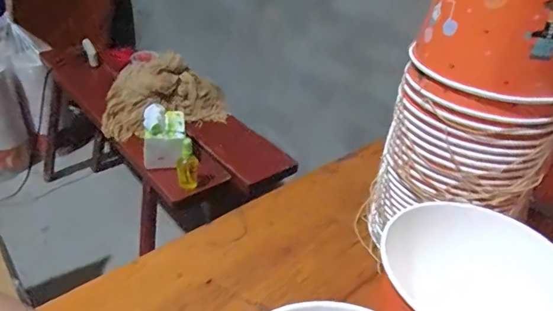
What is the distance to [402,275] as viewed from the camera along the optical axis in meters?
0.468

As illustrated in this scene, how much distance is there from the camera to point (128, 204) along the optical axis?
1.865 meters

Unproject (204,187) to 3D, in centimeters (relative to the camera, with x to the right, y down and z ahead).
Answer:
(-16.7, 7.4, 97.4)

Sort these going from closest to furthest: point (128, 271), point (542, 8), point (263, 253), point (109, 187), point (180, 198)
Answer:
point (542, 8), point (128, 271), point (263, 253), point (180, 198), point (109, 187)

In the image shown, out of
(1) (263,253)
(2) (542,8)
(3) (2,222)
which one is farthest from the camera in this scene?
(3) (2,222)

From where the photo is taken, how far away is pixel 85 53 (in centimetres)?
151.2

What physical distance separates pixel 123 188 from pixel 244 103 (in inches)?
29.71

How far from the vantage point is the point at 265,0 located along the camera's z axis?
1.195 metres

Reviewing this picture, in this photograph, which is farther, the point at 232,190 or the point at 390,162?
the point at 232,190

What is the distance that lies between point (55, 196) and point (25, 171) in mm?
173

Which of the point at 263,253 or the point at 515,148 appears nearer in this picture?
the point at 515,148

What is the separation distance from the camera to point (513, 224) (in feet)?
1.311

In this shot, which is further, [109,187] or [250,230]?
[109,187]

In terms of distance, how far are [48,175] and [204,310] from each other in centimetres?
153.5

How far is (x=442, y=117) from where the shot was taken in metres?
0.414

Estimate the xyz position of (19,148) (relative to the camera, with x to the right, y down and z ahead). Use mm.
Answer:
(-1001, -27, 1633)

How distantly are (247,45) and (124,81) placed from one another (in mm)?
390

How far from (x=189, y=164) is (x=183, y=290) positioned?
48.8 centimetres

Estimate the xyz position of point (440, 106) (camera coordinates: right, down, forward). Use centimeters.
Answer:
(16.4, -4.9, 41.7)

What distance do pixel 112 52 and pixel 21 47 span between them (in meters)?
0.356

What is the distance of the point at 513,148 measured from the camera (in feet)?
1.341

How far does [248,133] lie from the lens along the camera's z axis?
1214 mm

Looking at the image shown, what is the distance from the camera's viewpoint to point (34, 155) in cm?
167.3
